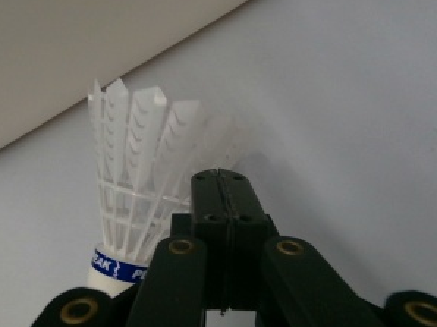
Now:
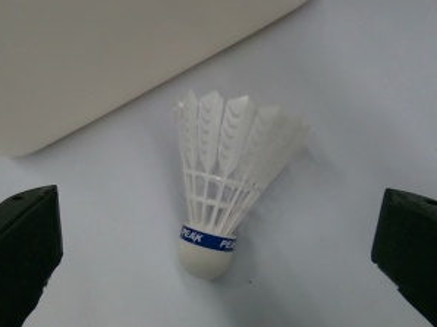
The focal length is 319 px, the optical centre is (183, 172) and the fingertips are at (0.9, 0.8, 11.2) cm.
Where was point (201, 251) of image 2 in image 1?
[108, 282]
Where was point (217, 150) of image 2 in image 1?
[124, 155]
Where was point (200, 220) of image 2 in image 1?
[112, 243]
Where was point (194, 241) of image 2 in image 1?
[102, 269]
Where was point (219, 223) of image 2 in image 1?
[133, 248]
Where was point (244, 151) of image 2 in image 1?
[156, 158]
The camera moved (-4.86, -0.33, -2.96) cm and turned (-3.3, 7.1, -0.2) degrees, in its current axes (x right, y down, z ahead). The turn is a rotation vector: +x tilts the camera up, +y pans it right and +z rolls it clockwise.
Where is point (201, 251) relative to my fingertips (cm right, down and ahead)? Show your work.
Match in image 1: (108, 282)
Lens distortion: small
Corrected for the turn = (108, 282) rotated by (3.3, -7.1, 0.2) degrees = (66, 265)
Parallax in x = 66 − 201 = -135 px
Pixels from centre = 66 − 183 = -117 px
Depth = (focal length × move right − pixels from centre × move ahead) ÷ parallax = (319 × (-4.86) − (-117) × (-2.96)) ÷ (-135) = (-1550.34 − 346.32) ÷ (-135) = -1896.66 ÷ (-135) = 14.0 cm
Right of the camera = (x − centre x) × depth ÷ focal length = (201 − 183) × 14.0 ÷ 319 = 0.8 cm
Down from the camera = (y − centre y) × depth ÷ focal length = (251 − 172) × 14.0 ÷ 319 = 3.5 cm
From the fingertips = (right, down, depth) − fingertips = (0.8, 3.5, 14.0) − (0.9, 0.8, 11.2) = (-0.1, 2.7, 2.8) cm
Between the fingers? no
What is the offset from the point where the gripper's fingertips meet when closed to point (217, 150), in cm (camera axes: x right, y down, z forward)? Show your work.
Match in image 1: (124, 155)
Lens distortion: small
Corrected for the turn = (124, 155) rotated by (3.3, -7.1, 0.2) degrees = (82, 135)
Parallax in x = 82 − 217 = -135 px
Pixels from centre = 82 − 183 = -101 px
Depth = (focal length × move right − pixels from centre × move ahead) ÷ parallax = (319 × (-4.86) − (-101) × (-2.96)) ÷ (-135) = (-1550.34 − 298.96) ÷ (-135) = -1849.3 ÷ (-135) = 13.7 cm
Right of the camera = (x − centre x) × depth ÷ focal length = (217 − 183) × 13.7 ÷ 319 = 1.5 cm
Down from the camera = (y − centre y) × depth ÷ focal length = (150 − 172) × 13.7 ÷ 319 = -0.9 cm
From the fingertips = (right, down, depth) − fingertips = (1.5, -0.9, 13.7) − (0.9, 0.8, 11.2) = (0.6, -1.7, 2.5) cm
Between the fingers? no
